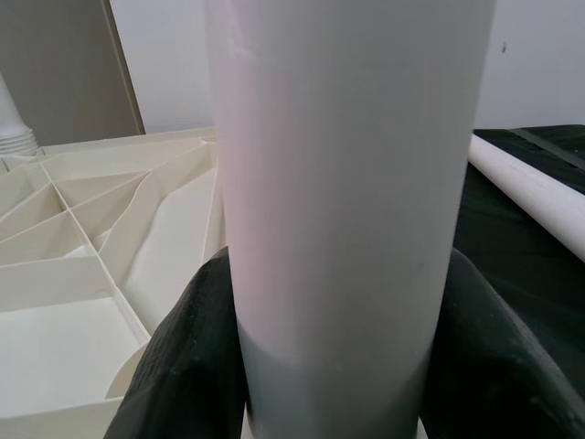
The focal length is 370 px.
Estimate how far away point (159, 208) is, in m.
0.382
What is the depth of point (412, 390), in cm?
6.2
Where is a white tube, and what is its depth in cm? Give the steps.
Position in the image: (555, 205)
Endpoints: (521, 207), (548, 176)
Apparent size = √((548 − 521)² + (207 − 176)²) = 41 px
Physical size ≈ 3.2 cm
Distance = focal length × physical size ÷ apparent size = 370 × 3.2 ÷ 41 = 28.9 cm
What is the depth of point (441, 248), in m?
0.056
